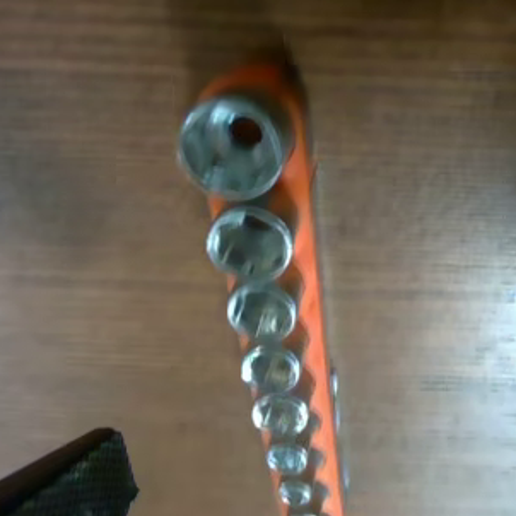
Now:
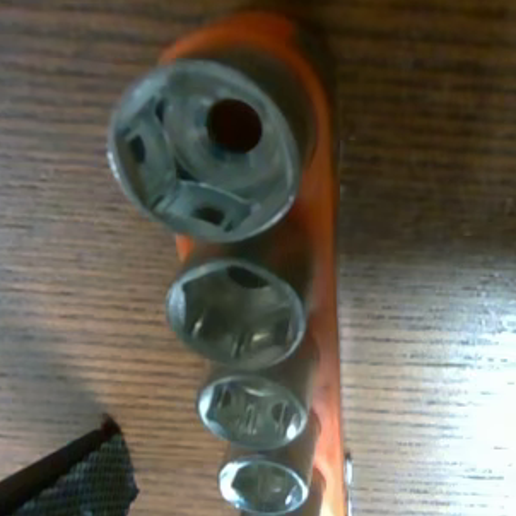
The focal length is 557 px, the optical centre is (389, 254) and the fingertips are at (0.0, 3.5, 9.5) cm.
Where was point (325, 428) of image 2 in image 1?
[312, 338]
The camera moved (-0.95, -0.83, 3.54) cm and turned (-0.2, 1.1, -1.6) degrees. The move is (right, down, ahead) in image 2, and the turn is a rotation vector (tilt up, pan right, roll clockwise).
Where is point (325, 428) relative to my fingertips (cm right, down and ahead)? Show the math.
In image 1: (312, 338)
Lens distortion: small
Without the rotation = (312, 338) rotated by (0.2, -1.1, 1.6) degrees = (299, 334)
Disparity in y = 334 - 428 = -94 px
Pixels from centre = 334 - 254 = 80 px
Depth = (focal length · move down - pixels from centre · move ahead) / disparity = (557 · (-0.83) - 80 · 3.54) / (-94) = (-462.31 - 283.2) / (-94) = -745.51 / (-94) = 7.9 cm
Right of the camera = (x - centre x) · depth / focal length = (325 - 389) · 7.9 / 557 = -0.9 cm
Down from the camera = (y - centre y) · depth / focal length = (428 - 254) · 7.9 / 557 = 2.5 cm
From the fingertips = (right, down, depth) - fingertips = (-0.9, 2.5, 7.9) - (0.0, 3.5, 9.5) = (-0.9, -1.0, -1.6) cm
Between the fingers? maybe
